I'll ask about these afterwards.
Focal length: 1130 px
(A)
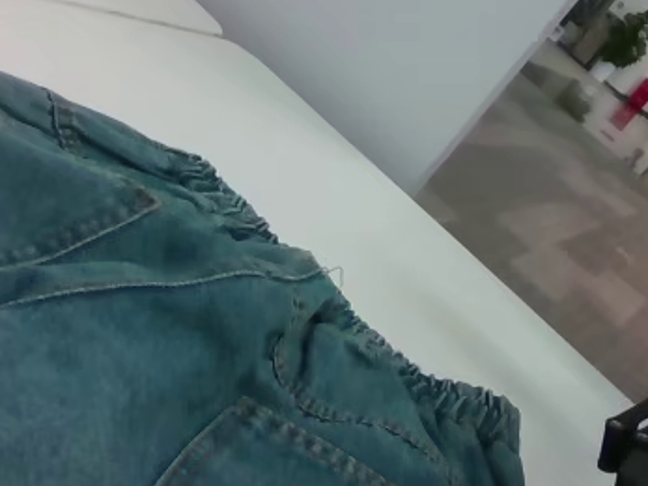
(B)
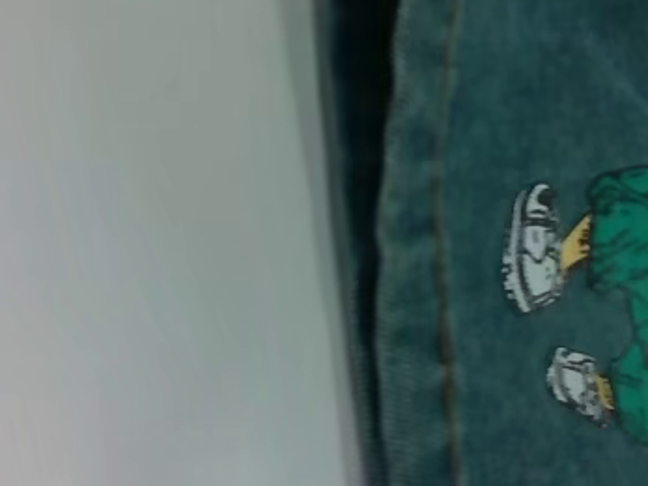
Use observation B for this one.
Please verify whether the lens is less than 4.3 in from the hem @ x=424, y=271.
No
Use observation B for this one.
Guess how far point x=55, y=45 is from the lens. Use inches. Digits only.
6.0
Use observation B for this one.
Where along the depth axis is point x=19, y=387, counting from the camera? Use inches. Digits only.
5.6
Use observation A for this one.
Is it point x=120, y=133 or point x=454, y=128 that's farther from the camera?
point x=454, y=128
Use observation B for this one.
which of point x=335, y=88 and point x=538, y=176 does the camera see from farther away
point x=538, y=176
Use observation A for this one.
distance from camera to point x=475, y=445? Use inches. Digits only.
19.7
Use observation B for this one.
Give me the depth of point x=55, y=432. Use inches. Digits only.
5.7
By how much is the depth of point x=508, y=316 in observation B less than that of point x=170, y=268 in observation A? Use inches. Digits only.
9.1
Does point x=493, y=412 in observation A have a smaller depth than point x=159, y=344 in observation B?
No
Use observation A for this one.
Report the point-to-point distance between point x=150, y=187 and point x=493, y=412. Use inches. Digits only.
7.4
